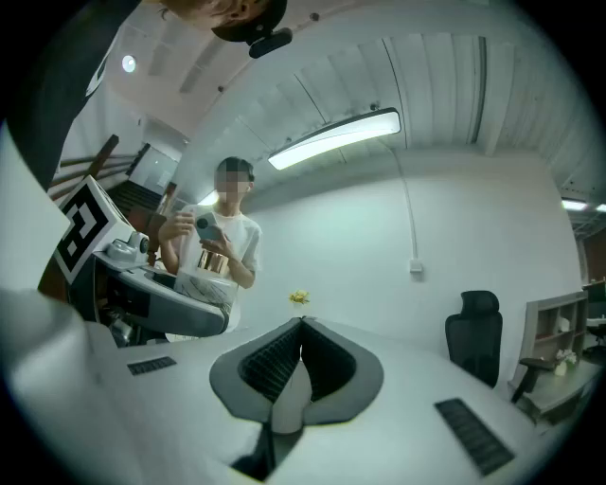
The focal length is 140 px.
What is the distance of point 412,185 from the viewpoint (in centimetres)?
112.1

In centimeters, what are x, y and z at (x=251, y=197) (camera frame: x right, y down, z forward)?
(-106.0, -87.3, 271.6)

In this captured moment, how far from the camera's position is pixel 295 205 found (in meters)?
1.89

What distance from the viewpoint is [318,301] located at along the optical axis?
123.4 centimetres

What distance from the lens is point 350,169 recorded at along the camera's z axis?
62.88 inches

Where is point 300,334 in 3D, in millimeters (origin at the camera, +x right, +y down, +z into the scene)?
(-2, 71, 95)

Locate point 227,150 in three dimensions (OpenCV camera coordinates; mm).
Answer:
(-1034, -1232, 1609)

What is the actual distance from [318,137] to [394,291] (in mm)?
1357

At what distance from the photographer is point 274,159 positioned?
4.293ft

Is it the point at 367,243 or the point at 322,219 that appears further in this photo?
the point at 322,219

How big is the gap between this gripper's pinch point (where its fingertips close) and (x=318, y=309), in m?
1.24

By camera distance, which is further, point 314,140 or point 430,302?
point 314,140

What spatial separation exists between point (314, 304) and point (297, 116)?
1.83 m

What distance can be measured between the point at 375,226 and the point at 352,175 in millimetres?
734

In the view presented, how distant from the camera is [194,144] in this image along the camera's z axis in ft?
4.83

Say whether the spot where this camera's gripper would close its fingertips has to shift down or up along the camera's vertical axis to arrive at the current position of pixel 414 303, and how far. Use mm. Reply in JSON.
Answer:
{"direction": "down", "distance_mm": 401}

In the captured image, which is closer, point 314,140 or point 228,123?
point 314,140

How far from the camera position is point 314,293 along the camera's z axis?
1287mm

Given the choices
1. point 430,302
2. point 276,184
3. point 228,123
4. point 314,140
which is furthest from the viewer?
point 276,184

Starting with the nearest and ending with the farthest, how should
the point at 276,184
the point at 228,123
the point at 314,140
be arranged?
the point at 314,140
the point at 228,123
the point at 276,184

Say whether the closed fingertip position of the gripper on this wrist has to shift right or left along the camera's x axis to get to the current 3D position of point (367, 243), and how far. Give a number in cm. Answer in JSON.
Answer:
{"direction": "right", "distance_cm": 57.0}

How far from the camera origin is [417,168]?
3.738 feet

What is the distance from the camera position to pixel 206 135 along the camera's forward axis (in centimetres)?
136.9

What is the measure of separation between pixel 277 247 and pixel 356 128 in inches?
58.64

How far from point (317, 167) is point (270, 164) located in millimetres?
667

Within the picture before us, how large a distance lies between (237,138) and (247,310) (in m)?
2.17

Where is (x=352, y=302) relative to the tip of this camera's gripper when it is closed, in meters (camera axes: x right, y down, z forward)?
(0.406, 0.455, 0.969)
